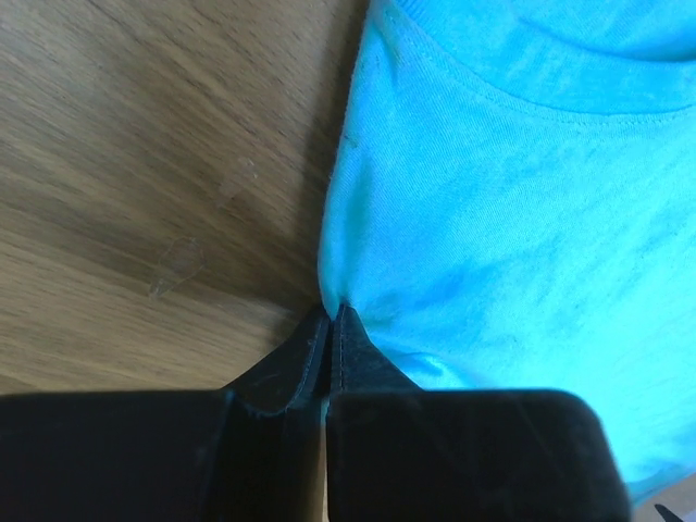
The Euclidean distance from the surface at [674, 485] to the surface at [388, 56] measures 58 cm.
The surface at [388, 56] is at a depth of 10 cm.
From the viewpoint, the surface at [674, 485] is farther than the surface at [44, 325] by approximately 34 cm.
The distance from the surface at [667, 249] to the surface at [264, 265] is 17 cm.
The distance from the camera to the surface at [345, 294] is 15 cm.
